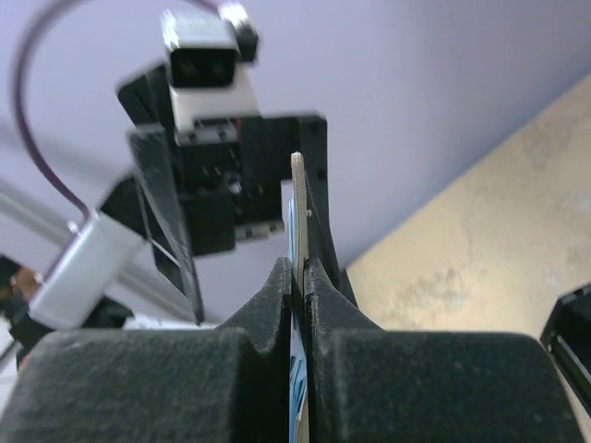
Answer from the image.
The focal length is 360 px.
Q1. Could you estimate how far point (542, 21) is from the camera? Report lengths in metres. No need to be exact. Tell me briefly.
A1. Point (542, 21) lies at roughly 0.60 metres from the camera.

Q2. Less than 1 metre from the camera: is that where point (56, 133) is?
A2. Yes.

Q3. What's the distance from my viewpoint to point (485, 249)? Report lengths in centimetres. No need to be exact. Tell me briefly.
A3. The range from the camera to point (485, 249) is 54 centimetres.

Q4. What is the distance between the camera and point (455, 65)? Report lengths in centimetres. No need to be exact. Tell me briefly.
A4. The distance between the lens and point (455, 65) is 62 centimetres.

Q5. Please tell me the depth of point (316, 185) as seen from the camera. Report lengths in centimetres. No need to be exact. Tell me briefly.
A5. The depth of point (316, 185) is 25 centimetres.

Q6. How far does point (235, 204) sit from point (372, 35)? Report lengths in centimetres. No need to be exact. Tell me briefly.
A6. Going straight from point (372, 35) to point (235, 204) covers 46 centimetres.

